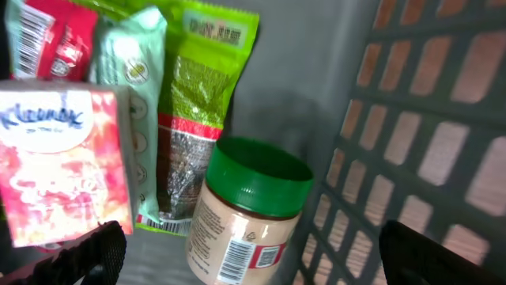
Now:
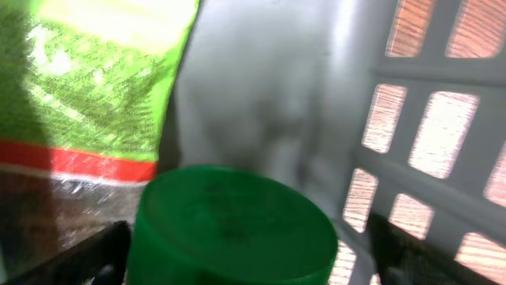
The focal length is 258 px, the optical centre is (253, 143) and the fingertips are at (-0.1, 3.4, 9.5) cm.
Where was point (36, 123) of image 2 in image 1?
[171, 104]
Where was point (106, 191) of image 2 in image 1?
[196, 141]
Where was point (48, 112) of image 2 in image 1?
[177, 98]
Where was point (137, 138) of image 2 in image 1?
[215, 116]
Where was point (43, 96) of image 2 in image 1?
[176, 91]
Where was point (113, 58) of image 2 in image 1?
[208, 75]
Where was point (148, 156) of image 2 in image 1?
[219, 125]
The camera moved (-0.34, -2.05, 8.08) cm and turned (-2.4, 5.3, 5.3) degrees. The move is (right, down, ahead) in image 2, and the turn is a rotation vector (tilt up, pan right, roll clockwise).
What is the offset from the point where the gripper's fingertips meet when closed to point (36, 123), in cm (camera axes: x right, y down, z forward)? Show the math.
Match in image 1: (171, 104)
Lens distortion: small
Corrected for the turn = (171, 104) rotated by (2.4, -5.3, -5.3) degrees = (139, 101)
Parallax in x = 139 - 36 = 103 px
Pixels from centre = 139 - 253 = -114 px
Depth = (focal length * move right - pixels from centre * move ahead) / parallax = (258 * (-0.34) - (-114) * 8.08) / 103 = (-87.72 - (-921.12)) / 103 = 833.4 / 103 = 8.1 cm
Right of the camera = (x - centre x) * depth / focal length = (36 - 253) * 8.1 / 258 = -6.8 cm
Down from the camera = (y - centre y) * depth / focal length = (123 - 143) * 8.1 / 258 = -0.6 cm
Offset = (right, down, depth) - fingertips = (-6.8, -0.6, 8.1) - (-0.1, 3.4, 9.5) = (-6.7, -4.0, -1.4) cm
Would the fingertips close on that exact spot? no
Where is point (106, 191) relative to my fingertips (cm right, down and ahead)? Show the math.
Match in image 1: (196, 141)
Lens distortion: small
Corrected for the turn = (196, 141) rotated by (2.4, -5.3, -5.3) degrees = (170, 137)
Parallax in x = 170 - 106 = 64 px
Pixels from centre = 170 - 253 = -83 px
Depth = (focal length * move right - pixels from centre * move ahead) / parallax = (258 * (-0.34) - (-83) * 8.08) / 64 = (-87.72 - (-670.64)) / 64 = 582.92 / 64 = 9.1 cm
Right of the camera = (x - centre x) * depth / focal length = (106 - 253) * 9.1 / 258 = -5.2 cm
Down from the camera = (y - centre y) * depth / focal length = (191 - 143) * 9.1 / 258 = 1.7 cm
Offset = (right, down, depth) - fingertips = (-5.2, 1.7, 9.1) - (-0.1, 3.4, 9.5) = (-5.1, -1.7, -0.4) cm
Would the fingertips close on that exact spot? no
